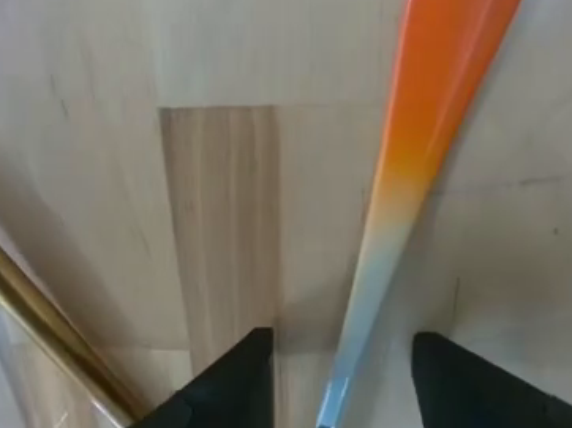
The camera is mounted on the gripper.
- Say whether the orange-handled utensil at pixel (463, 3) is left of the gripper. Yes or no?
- no
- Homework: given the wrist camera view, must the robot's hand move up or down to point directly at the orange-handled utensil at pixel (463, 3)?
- up
